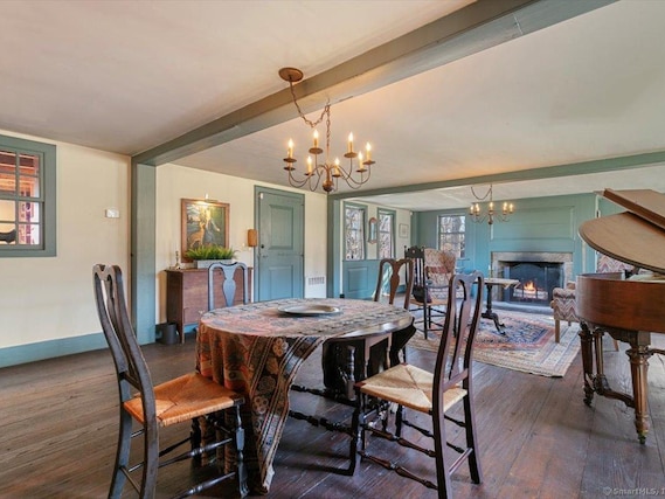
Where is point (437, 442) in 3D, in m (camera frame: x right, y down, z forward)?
(0.45, 0.83, 1.46)

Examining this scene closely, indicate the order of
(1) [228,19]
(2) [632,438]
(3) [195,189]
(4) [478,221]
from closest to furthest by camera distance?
(1) [228,19] → (2) [632,438] → (3) [195,189] → (4) [478,221]

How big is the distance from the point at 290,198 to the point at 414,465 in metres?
4.87

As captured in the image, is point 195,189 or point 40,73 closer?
point 40,73

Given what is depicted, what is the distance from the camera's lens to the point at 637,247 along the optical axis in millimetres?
1953

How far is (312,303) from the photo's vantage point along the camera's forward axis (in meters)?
2.63

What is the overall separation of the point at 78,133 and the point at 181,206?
1429 mm

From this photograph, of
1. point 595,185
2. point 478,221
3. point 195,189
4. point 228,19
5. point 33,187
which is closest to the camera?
point 228,19

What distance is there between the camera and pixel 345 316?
6.87 feet

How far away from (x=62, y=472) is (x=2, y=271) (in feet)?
8.46

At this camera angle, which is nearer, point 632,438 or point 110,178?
point 632,438

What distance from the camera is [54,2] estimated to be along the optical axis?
5.25 feet

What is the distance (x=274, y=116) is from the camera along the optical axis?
2561mm

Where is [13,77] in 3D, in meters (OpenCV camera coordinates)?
(-2.11, -1.14, 2.28)

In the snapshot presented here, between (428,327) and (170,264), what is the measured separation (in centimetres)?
361

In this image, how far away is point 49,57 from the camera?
6.70ft

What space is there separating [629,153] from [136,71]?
4.90 m

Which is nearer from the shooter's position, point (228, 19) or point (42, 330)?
point (228, 19)

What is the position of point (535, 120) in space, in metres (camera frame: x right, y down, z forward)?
(1.76, -1.11, 2.96)

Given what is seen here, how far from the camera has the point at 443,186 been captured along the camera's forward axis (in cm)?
539

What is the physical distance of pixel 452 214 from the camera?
8.78 meters

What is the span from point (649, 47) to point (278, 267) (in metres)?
5.01

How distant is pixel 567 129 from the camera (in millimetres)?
3141
